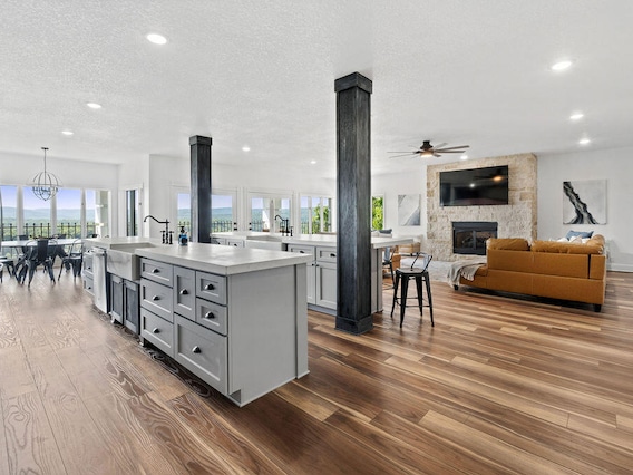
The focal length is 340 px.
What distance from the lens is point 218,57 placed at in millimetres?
3049

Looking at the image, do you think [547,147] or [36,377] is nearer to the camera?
[36,377]

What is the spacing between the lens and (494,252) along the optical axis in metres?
4.83

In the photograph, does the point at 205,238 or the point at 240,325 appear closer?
the point at 240,325

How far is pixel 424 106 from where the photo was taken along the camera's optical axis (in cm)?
433

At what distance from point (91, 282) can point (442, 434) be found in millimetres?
4627

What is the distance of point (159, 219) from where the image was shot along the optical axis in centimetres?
804

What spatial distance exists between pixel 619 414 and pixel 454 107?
3.68m

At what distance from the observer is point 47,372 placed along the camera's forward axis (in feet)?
8.49

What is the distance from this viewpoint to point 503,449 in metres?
1.65

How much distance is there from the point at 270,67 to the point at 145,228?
604cm

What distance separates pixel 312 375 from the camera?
98.3 inches

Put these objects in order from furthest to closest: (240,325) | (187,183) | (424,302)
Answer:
(187,183)
(424,302)
(240,325)

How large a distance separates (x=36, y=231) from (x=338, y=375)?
28.8 ft

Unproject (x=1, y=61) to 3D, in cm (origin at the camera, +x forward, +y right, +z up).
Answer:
(314, -279, 156)

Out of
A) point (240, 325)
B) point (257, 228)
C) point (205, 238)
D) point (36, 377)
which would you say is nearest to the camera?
point (240, 325)

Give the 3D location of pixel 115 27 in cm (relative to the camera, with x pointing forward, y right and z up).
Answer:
(256, -148, 155)

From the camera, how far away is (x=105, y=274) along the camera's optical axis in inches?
154

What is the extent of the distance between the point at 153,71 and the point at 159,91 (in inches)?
22.2

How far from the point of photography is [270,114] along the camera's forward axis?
15.5 feet

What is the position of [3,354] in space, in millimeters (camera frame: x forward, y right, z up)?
(2950, -2612, -974)

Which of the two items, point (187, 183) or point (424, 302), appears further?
point (187, 183)

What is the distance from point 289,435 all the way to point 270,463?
211mm
